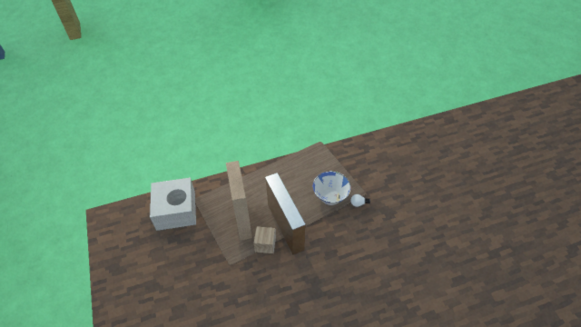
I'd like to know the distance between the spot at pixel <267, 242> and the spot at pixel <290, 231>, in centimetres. 7
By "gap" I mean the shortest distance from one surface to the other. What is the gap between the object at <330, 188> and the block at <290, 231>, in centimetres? 7
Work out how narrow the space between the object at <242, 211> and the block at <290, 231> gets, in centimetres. 5
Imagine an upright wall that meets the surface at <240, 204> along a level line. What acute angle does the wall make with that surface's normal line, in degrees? 90
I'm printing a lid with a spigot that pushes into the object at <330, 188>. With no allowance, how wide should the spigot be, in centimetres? 9
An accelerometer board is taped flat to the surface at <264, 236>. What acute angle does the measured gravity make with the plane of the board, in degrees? 90
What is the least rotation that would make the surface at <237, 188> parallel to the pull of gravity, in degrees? 90
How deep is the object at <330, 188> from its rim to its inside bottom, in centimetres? 4
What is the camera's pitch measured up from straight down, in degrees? 39
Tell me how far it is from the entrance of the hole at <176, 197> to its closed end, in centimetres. 4
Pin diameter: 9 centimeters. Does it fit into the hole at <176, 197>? No
